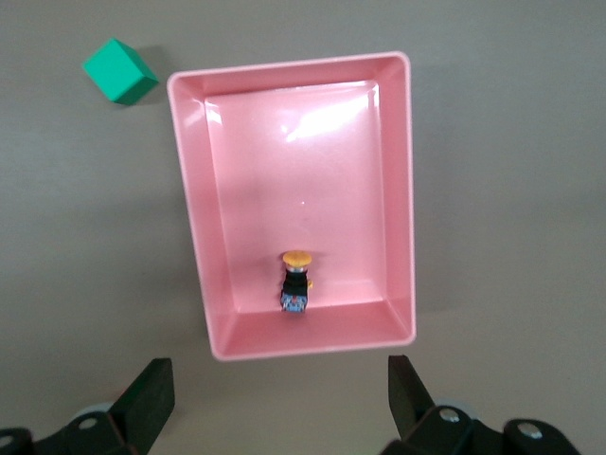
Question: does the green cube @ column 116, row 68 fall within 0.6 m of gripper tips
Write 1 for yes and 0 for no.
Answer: 1

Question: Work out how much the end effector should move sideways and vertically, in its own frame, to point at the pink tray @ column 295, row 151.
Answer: right by 0.002 m, up by 0.123 m

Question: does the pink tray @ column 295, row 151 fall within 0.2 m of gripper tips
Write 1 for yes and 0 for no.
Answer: 0

